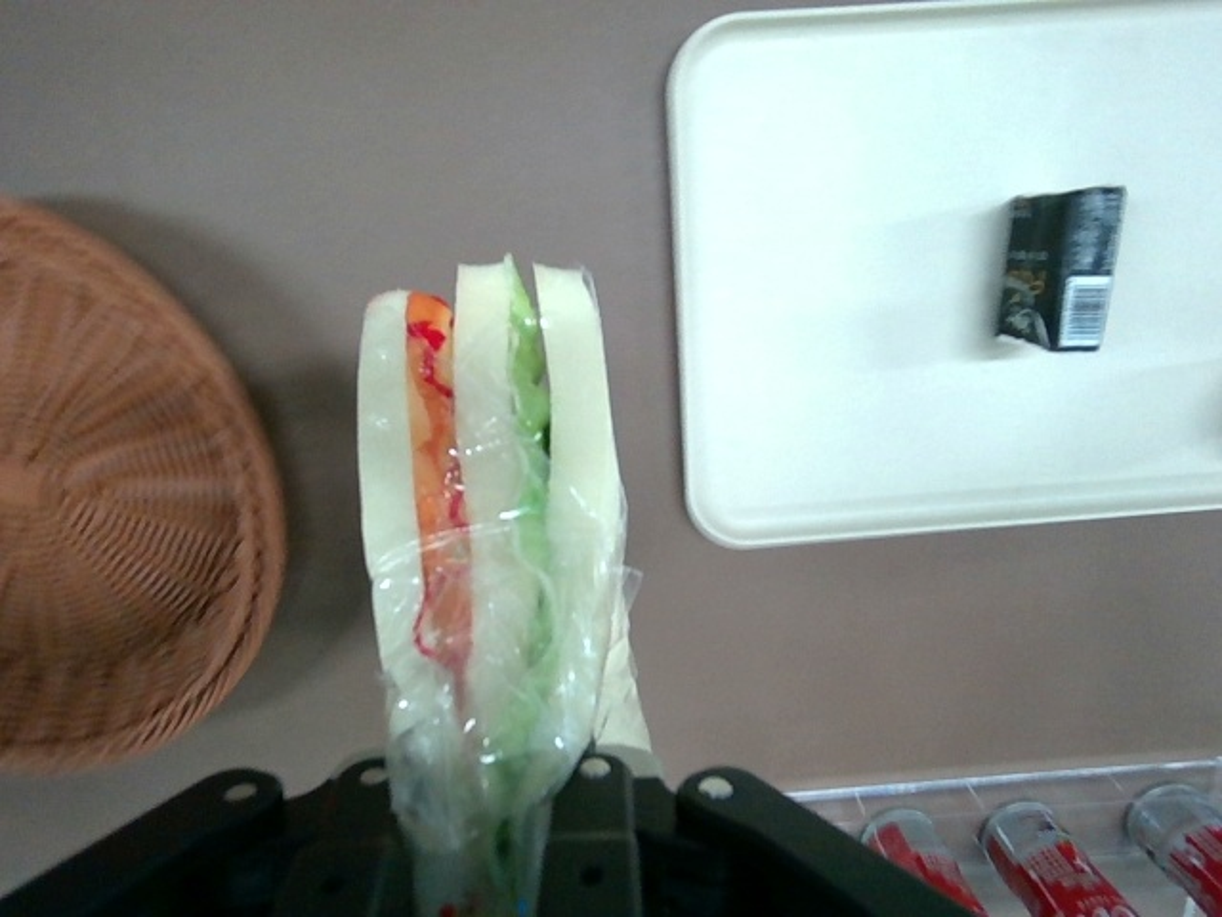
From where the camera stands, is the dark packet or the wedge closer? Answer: wedge
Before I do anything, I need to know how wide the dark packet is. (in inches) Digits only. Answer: 2.1
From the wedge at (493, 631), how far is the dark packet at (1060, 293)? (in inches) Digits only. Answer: 13.2
